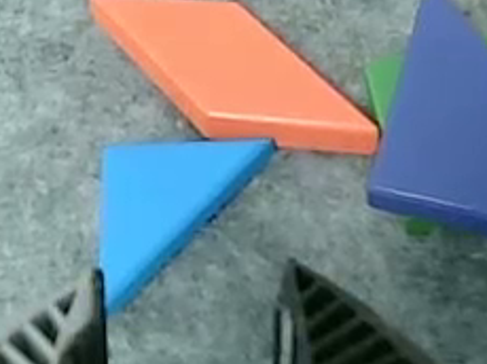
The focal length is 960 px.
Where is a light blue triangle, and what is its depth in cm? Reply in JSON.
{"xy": [164, 204], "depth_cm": 17.9}
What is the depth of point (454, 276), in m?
0.169
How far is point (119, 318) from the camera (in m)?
0.174
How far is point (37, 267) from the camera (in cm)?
17.8
